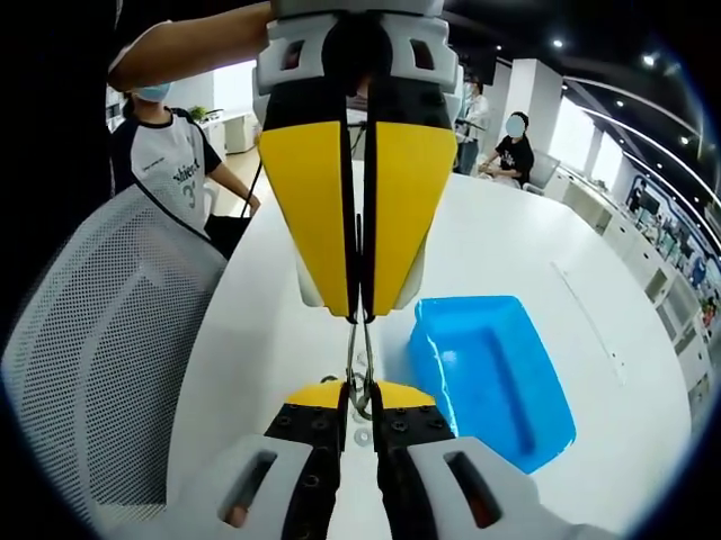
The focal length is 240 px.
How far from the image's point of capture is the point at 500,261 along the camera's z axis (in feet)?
1.150

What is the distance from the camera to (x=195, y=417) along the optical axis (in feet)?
0.453

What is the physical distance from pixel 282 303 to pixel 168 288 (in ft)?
0.438

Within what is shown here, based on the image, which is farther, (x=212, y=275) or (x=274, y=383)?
(x=212, y=275)

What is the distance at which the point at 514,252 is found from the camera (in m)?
0.379

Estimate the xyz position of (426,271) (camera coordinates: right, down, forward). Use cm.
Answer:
(8.4, -0.4, 31.0)

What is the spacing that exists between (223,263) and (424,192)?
314 mm

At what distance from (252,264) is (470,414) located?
299mm

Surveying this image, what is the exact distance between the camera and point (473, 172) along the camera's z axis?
1890 millimetres

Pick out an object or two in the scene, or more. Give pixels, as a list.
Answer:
- tweezers [368, 359]

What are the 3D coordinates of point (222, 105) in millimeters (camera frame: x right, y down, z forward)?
(-2623, -3163, 3006)

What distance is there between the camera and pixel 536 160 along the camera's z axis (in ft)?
5.263

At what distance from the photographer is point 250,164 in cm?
278.6

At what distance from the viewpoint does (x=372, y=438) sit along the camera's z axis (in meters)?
0.156

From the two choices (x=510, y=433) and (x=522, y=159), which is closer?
(x=510, y=433)

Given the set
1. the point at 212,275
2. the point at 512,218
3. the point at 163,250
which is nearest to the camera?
the point at 163,250

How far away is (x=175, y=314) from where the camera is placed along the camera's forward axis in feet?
0.648

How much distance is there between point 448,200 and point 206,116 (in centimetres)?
415.6
